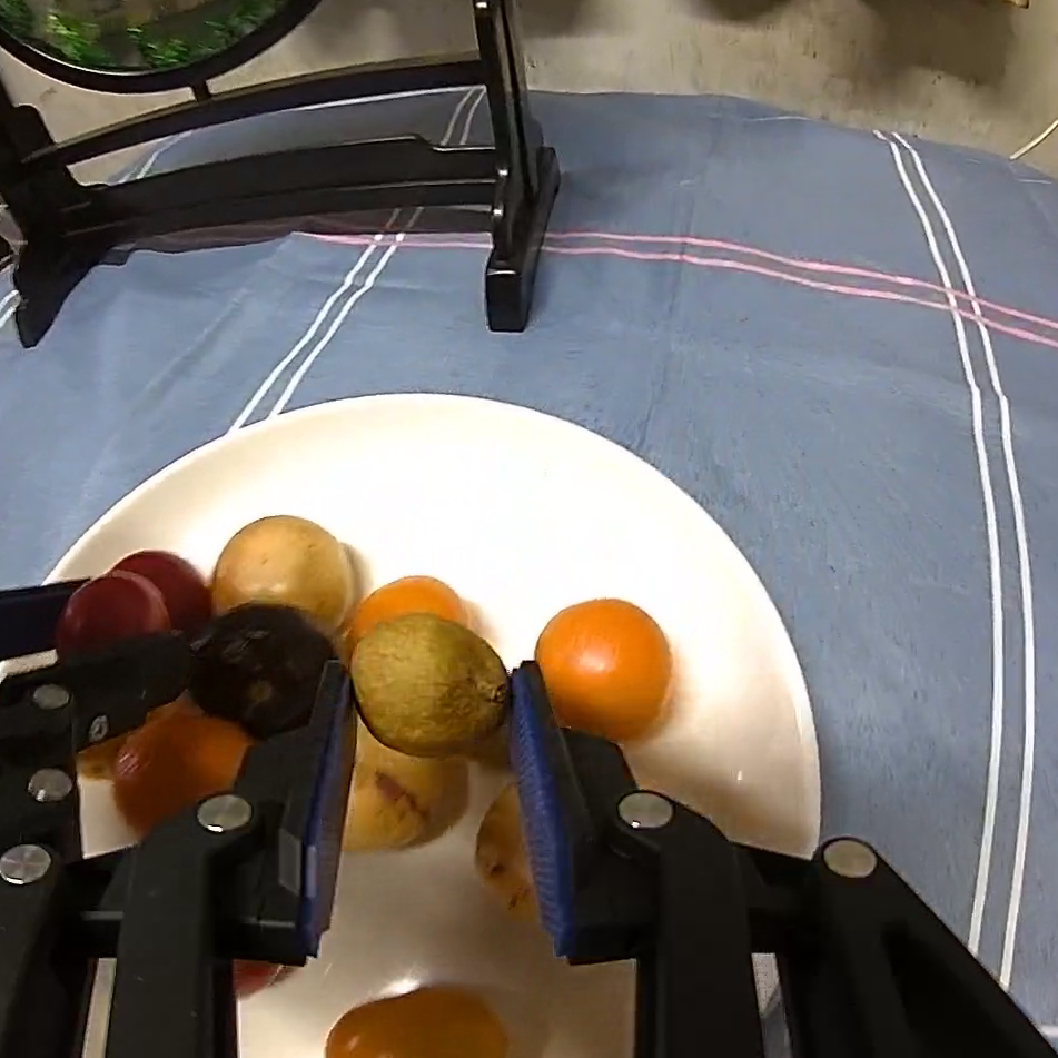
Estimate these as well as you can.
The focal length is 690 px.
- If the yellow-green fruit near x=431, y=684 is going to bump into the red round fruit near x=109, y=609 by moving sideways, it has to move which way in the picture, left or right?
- Left.
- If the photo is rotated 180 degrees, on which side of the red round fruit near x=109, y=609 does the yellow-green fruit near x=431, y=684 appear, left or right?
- Left.
